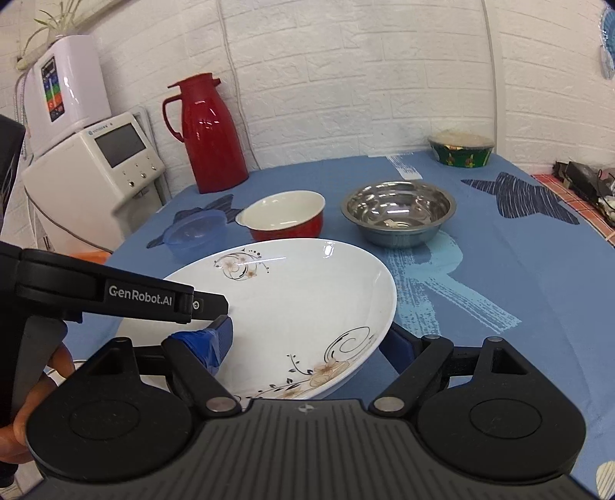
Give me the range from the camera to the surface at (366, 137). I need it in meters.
Depth: 0.680 meters.

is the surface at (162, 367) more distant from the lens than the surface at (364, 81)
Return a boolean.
false

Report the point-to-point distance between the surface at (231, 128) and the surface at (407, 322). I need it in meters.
Looks like 0.599 meters.

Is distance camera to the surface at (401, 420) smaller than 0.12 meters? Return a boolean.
true

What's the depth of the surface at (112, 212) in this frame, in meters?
The depth is 0.600 meters.

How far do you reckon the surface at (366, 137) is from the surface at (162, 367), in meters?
I get 0.709 meters.

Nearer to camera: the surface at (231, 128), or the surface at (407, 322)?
The surface at (407, 322), by the look of it.

